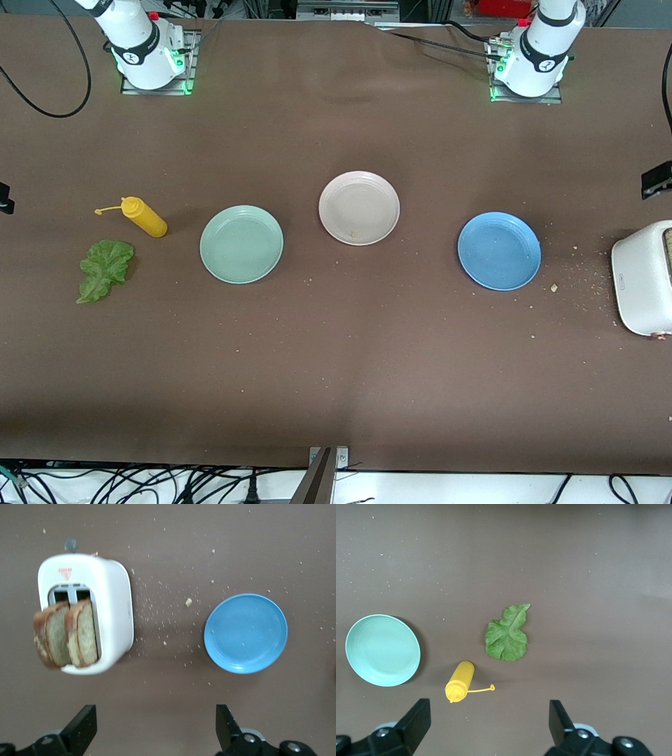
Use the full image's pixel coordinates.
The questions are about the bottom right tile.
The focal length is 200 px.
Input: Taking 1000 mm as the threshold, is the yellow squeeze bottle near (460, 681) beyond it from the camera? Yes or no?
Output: no
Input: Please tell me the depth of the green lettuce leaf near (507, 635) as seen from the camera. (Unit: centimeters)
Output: It's 54.1 cm away.
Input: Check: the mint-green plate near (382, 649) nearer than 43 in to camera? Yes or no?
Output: yes
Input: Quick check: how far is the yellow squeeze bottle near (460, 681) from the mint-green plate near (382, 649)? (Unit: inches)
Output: My estimate is 10.9 in.
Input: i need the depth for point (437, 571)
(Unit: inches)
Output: Maybe 20.5 in.
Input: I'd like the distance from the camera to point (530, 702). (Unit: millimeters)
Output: 587 mm.
